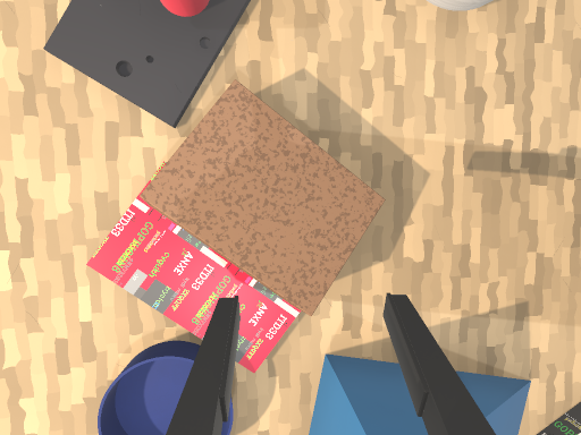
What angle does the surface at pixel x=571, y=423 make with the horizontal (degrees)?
90
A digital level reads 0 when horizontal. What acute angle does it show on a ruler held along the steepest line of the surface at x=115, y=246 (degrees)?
0
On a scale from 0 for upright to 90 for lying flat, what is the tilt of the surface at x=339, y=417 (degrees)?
0
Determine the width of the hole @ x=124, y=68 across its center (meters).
0.01
